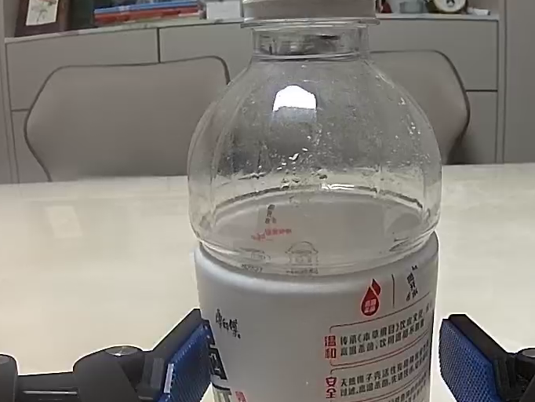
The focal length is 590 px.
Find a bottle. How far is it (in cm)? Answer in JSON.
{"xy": [313, 161], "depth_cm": 11.5}
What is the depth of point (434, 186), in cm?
12.8
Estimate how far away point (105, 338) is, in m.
0.311
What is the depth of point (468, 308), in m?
0.345
